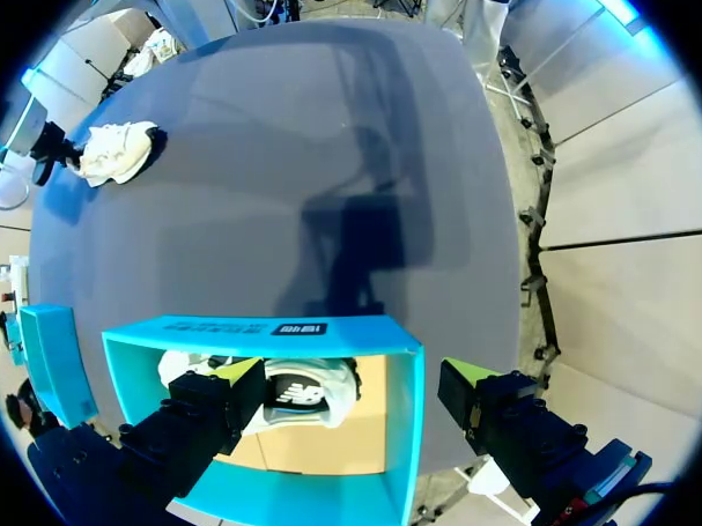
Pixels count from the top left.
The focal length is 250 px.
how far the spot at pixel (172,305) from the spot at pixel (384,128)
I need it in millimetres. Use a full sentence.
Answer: Taking depth into account, the spot at pixel (172,305) and the spot at pixel (384,128) are 439 mm apart.
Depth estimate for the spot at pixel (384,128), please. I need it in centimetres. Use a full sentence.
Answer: The depth of the spot at pixel (384,128) is 33.9 cm.
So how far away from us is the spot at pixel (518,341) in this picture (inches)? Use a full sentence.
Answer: The spot at pixel (518,341) lies at roughly 13.2 in from the camera.
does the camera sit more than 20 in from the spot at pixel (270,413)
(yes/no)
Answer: no
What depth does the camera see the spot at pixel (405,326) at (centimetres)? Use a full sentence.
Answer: In camera coordinates, the spot at pixel (405,326) has a depth of 32.8 cm.
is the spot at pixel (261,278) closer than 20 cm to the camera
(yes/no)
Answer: no
